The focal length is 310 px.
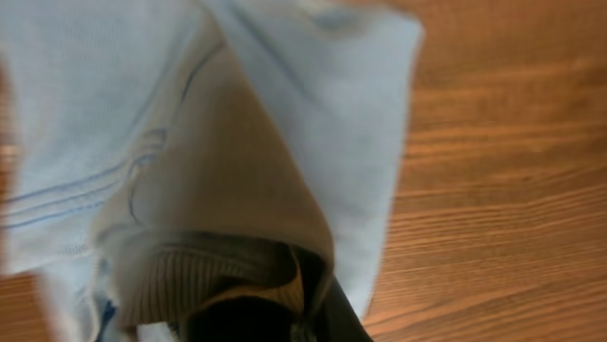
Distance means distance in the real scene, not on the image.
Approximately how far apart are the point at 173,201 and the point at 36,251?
114 mm

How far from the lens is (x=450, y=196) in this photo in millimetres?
218

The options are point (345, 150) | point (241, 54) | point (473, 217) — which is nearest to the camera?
point (241, 54)

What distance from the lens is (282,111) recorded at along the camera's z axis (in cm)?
19.2

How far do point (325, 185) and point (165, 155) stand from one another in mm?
103

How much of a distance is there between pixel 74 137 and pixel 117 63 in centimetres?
5.5

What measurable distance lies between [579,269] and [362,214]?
182mm

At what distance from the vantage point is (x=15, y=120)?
18.9 centimetres

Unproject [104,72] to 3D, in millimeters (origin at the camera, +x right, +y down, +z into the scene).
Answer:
(-118, -58, 183)

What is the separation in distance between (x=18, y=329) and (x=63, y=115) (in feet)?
0.552

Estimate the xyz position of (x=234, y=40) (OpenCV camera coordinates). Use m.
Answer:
(-0.040, -0.075, 0.180)

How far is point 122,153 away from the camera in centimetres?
19.6

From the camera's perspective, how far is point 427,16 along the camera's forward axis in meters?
0.187

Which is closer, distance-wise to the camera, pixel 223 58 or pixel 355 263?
pixel 223 58

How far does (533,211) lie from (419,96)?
124 millimetres

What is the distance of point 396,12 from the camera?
0.608 feet

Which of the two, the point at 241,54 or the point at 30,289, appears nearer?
the point at 241,54

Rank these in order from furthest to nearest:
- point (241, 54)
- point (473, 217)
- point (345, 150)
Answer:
point (473, 217) → point (345, 150) → point (241, 54)

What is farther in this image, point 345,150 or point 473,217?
point 473,217

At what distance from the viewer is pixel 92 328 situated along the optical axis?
227 mm

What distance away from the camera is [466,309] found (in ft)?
0.804

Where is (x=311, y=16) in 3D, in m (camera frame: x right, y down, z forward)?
(0.004, -0.089, 0.180)

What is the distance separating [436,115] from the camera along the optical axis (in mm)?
203
